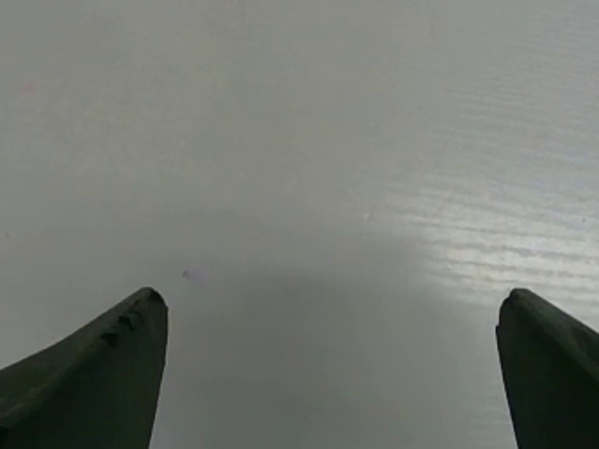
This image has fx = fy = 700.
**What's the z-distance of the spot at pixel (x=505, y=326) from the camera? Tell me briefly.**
The z-distance from the camera to the spot at pixel (x=505, y=326) is 13.9 centimeters.

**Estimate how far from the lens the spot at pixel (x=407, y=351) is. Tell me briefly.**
The distance between the lens and the spot at pixel (x=407, y=351) is 27.3 centimeters.

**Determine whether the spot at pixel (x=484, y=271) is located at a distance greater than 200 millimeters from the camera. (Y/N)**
Y

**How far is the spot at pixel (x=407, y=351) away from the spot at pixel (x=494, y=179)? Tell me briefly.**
Straight-line distance, the spot at pixel (x=407, y=351) to the spot at pixel (x=494, y=179): 7.6 centimeters.

